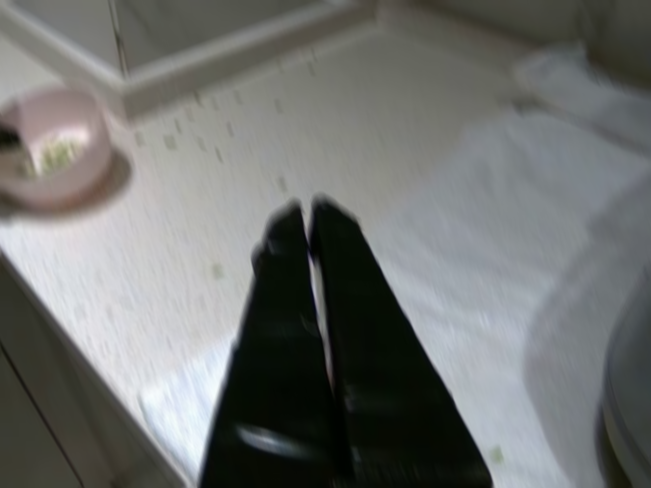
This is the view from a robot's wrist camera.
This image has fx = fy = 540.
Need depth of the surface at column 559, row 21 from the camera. approx. 25.6 inches
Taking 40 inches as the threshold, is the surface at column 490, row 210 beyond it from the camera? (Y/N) N
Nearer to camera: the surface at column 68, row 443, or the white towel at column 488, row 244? the white towel at column 488, row 244
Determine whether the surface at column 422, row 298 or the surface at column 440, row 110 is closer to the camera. the surface at column 422, row 298
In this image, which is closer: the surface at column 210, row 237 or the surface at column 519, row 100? the surface at column 210, row 237
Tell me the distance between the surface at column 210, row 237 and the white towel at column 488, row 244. approx. 9.0 inches
